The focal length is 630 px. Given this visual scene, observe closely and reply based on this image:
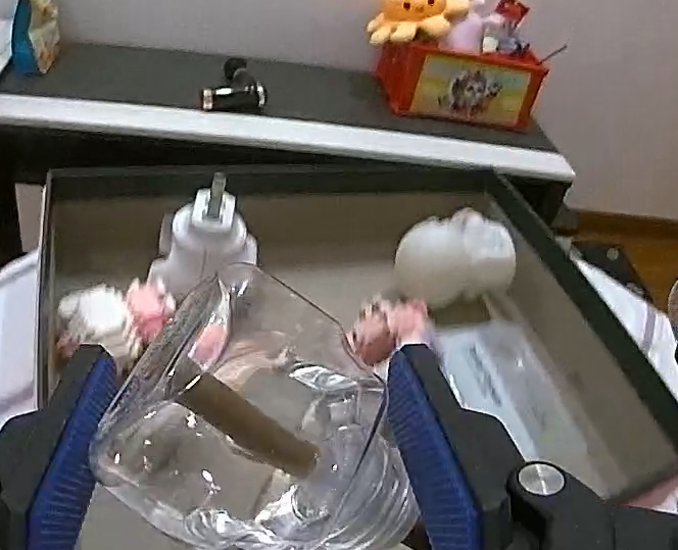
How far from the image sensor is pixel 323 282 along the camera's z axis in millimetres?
368

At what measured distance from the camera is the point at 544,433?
276 mm

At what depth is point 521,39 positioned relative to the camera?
1.354m

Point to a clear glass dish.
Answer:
(250,433)

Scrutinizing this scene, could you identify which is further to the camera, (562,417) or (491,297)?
(491,297)

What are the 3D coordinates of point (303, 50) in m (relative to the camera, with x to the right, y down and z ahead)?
(-0.073, -0.511, 1.372)

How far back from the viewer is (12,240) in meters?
1.170

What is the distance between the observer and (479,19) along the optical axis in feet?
3.953

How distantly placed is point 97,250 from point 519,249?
25.3 cm

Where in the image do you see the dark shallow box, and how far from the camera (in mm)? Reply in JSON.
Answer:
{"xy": [591, 306], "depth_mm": 329}

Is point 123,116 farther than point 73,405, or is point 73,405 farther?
point 123,116

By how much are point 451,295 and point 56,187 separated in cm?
22.5

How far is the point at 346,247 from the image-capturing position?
391 millimetres

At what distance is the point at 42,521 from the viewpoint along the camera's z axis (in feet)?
0.236

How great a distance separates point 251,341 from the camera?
0.128m

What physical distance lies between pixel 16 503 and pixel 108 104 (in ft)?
3.698

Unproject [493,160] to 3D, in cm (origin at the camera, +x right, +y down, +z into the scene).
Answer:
(31.1, -22.0, 121.3)

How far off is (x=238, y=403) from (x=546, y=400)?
214 millimetres

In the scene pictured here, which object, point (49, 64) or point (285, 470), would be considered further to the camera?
point (49, 64)
